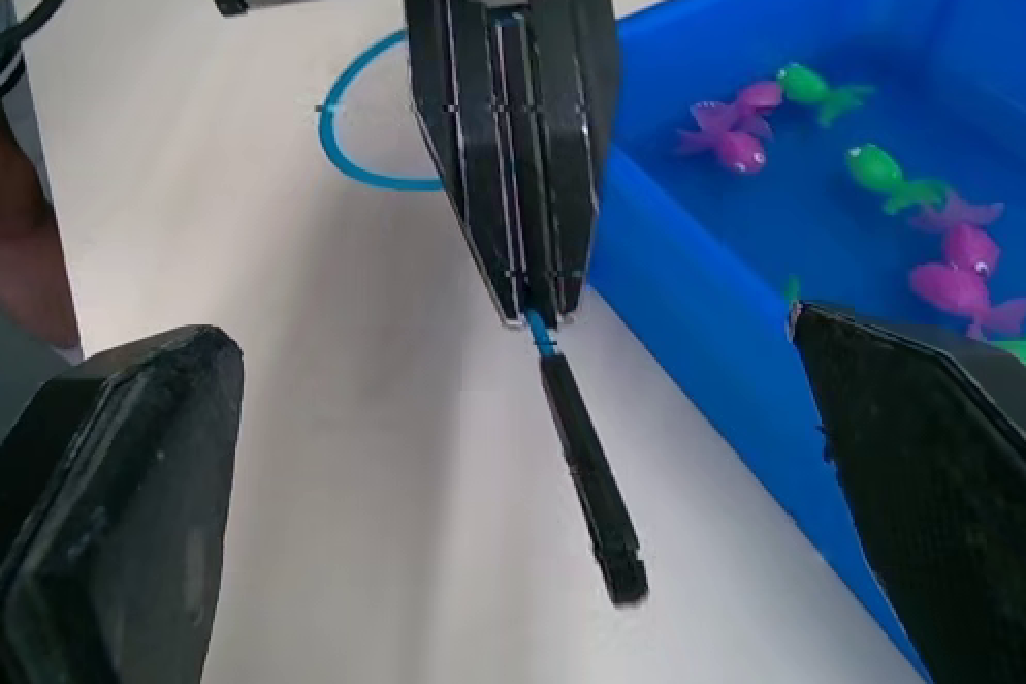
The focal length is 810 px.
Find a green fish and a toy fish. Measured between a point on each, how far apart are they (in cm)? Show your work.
Green fish: at (804, 85), depth: about 32.5 cm
Toy fish: at (735, 147), depth: about 31.0 cm
Difference in the image plane: about 4.3 cm
Depth difference = 32.5 - 31.0 = 1.5 cm
Total distance = sqrt(difference in the image plane^2 + depth difference^2) = sqrt(4.3^2 + 1.5^2) = 4.6 cm
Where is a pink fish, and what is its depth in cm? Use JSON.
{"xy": [942, 286], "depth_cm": 25.6}
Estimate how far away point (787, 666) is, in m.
0.218
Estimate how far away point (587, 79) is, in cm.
13.8
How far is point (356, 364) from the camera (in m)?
0.305
